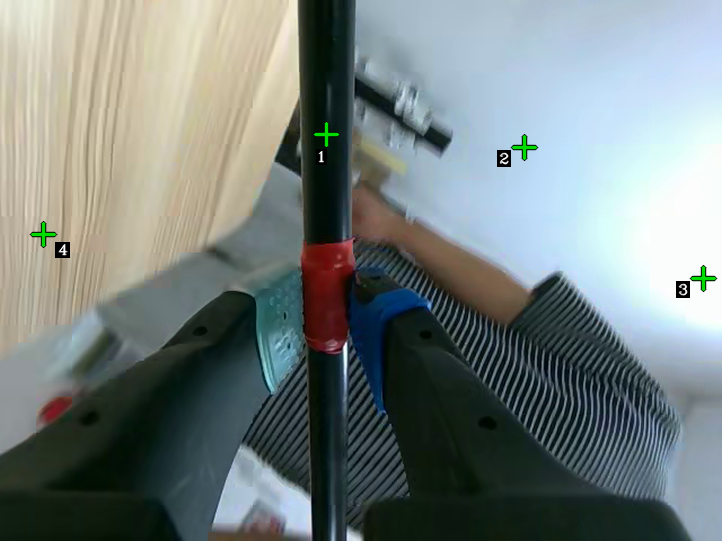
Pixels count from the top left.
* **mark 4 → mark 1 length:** 9.2 in
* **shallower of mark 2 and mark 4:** Mark 4
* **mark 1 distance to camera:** 4.1 in
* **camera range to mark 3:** 62.6 in
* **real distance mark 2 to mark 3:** 32.1 in
